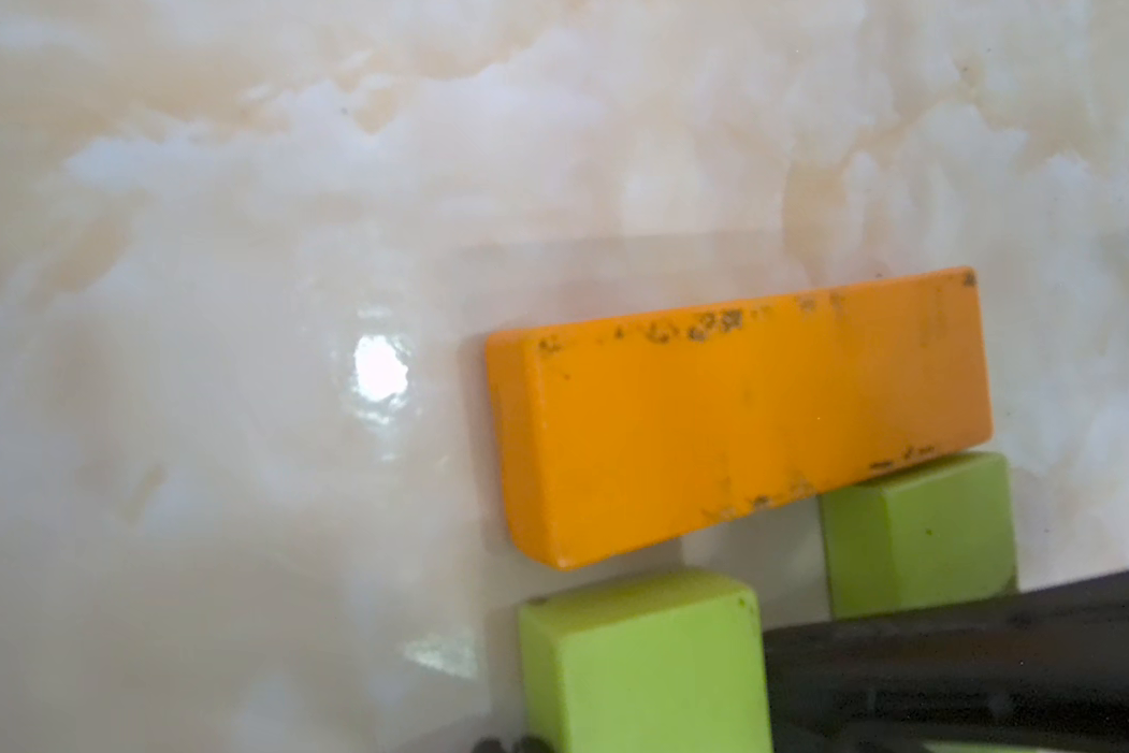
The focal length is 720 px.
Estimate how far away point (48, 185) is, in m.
0.079
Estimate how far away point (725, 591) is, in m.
0.095
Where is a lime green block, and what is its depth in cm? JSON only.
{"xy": [641, 652], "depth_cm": 8.7}
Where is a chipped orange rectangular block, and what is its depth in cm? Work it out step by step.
Position in the image: (669, 420)
Opposite edges: (728, 303), (756, 510)
Apparent size = √((756 − 728)² + (510 − 303)²) = 209 px
Real size ≈ 2.7 cm
Depth = focal length × real size / apparent size = 720 × 2.7 / 209 = 9.3 cm
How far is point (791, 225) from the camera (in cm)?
12.4
